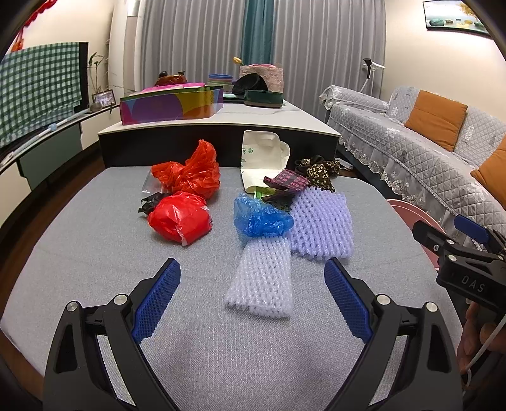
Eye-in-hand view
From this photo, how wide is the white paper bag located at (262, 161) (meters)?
approximately 0.092 m

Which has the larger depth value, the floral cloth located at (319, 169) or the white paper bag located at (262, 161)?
the white paper bag

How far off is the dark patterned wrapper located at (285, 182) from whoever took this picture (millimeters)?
approximately 308 mm

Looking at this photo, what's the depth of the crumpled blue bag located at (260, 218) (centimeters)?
approximately 22.4 cm

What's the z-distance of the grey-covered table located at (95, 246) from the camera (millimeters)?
approximately 208 mm

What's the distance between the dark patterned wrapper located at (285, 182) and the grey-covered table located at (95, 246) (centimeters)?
approximately 31.2 cm

